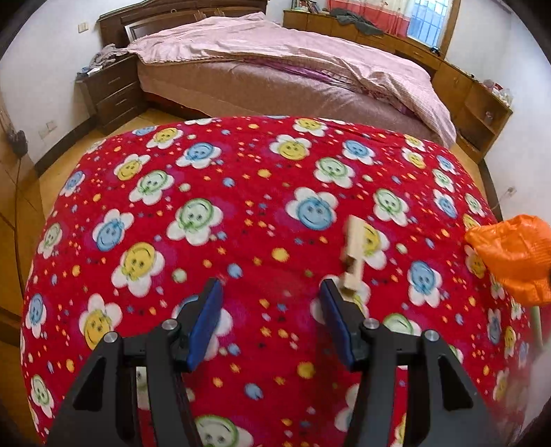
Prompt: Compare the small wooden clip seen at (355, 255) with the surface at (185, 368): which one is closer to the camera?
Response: Between the small wooden clip seen at (355, 255) and the surface at (185, 368), the one more in the foreground is the surface at (185, 368).

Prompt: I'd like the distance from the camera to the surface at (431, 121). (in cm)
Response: The camera is separated from the surface at (431, 121) by 48.9 cm.

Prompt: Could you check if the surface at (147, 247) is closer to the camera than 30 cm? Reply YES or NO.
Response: YES

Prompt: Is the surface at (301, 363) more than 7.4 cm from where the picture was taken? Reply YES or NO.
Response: YES

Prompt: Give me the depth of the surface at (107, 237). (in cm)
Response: The distance between the lens and the surface at (107, 237) is 12.9 cm.

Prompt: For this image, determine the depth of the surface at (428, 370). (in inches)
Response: The surface at (428, 370) sits 1.8 in from the camera.

